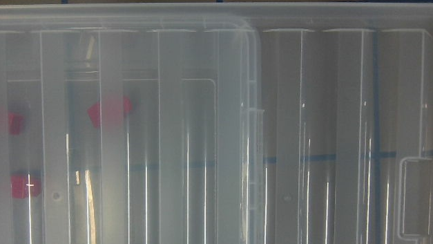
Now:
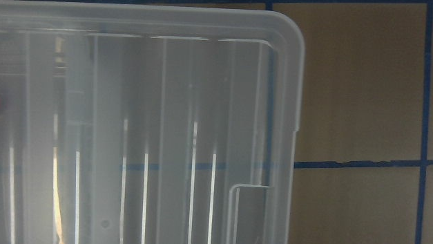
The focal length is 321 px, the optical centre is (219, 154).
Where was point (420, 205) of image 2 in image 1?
out of view
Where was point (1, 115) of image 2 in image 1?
[136, 118]
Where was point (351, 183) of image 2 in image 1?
out of view
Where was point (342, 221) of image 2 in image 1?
out of view
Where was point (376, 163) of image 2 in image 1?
out of view
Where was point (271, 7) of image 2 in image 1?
hidden
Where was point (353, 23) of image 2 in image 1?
out of view
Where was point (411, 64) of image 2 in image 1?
out of view
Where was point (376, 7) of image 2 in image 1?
out of view
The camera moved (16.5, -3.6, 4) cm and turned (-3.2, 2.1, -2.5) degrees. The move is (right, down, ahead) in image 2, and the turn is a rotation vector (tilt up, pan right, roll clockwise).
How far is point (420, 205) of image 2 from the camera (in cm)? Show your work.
In image 1: out of view, so can't triangulate
Depth ≈ 49.7 cm
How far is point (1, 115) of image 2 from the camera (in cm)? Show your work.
In image 1: (136, 118)
Lens distortion: small
Corrected for the turn = (136, 118) rotated by (3.2, -2.1, 2.5) degrees = (125, 95)
Disparity in x = 125 - 1 = 124 px
Pixels from centre = 125 - 219 = -94 px
Depth = (focal length * move right - pixels from centre * move ahead) / disparity = (321 * 16.5 - (-94) * 4) / 124 = (5296.5 - (-376)) / 124 = 5672.5 / 124 = 45.7 cm
